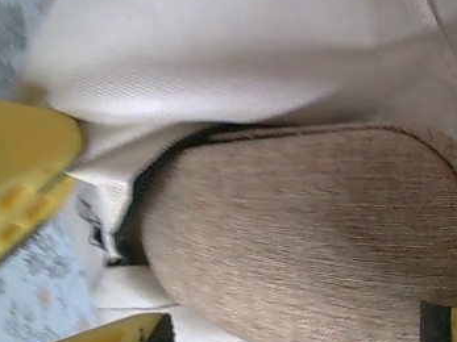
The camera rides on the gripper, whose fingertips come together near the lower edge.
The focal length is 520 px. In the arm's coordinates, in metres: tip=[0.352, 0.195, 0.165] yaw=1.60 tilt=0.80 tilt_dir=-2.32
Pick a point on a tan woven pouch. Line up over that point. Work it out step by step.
Tan woven pouch: pixel (316, 245)
Where the gripper would land: (387, 297)
Error right in the picture ≈ -0.019 m
Error up in the picture ≈ 0.013 m
Picture right, in the arm's axes = (cos(yaw), sin(yaw)) = (cos(1.60), sin(1.60)) = (-0.029, 1.000)
Picture up, in the arm's axes = (-sin(yaw), cos(yaw)) = (-1.000, -0.029)
Move = error right · picture right + error up · picture up = -0.019 · (-0.029, 1.000) + 0.013 · (-1.000, -0.029) = (-0.012, -0.019) m
Goal = tip + move = (0.352, 0.195) + (-0.012, -0.019) = (0.340, 0.176) m
Distance to move = √((-0.012)² + (-0.019)²) = 0.022 m
Lined up to begin with (within 0.02 m)? 0.022 ≥ 0.02, so no
